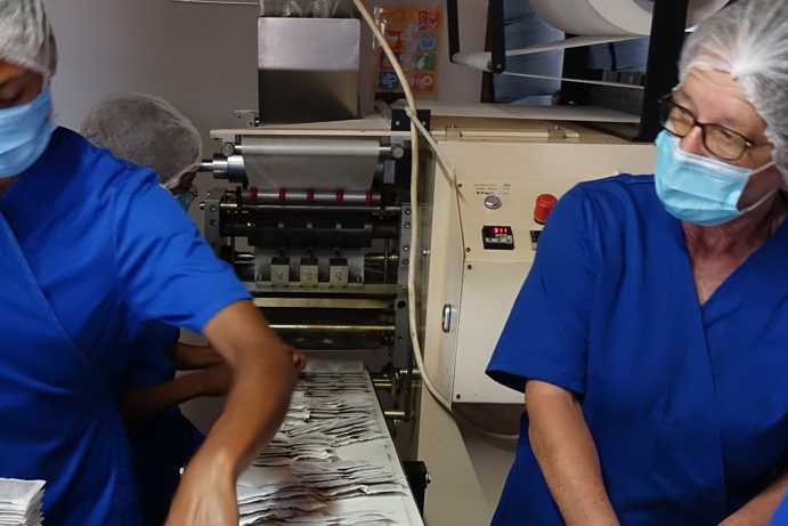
viewer distance to the eyeglasses (feet): 5.9
less depth (pixel x=632, y=380 vs the beige machine housing): pixel x=632, y=380
relative depth the paper roll at x=310, y=163 wrt the face mask at x=699, y=185 (feet): 1.7
the machine at x=323, y=241 camera distance (feet): 8.1
the machine at x=323, y=241 distance from the eyeglasses at x=708, y=132 (feet): 3.0
